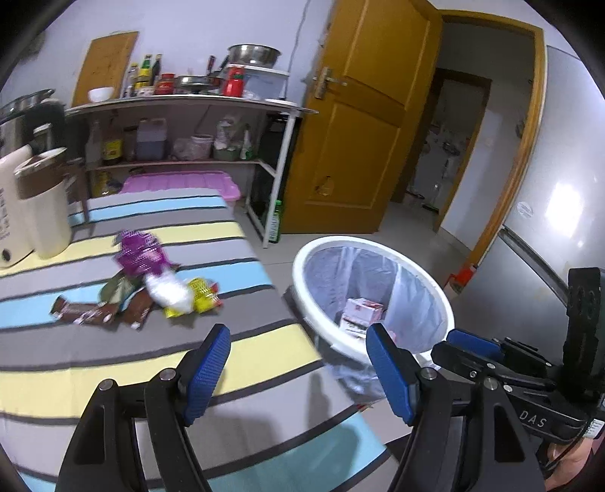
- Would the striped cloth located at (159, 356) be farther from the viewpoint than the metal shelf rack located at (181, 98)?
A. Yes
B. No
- B
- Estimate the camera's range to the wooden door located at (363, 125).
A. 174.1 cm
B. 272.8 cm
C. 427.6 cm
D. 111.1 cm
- D
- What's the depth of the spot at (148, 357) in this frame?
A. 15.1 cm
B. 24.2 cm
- A
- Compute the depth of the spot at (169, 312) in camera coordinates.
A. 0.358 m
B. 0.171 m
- B
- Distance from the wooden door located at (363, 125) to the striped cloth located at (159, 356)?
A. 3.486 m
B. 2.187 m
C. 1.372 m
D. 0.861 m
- C
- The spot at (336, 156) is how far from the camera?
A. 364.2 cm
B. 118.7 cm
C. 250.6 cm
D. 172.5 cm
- B
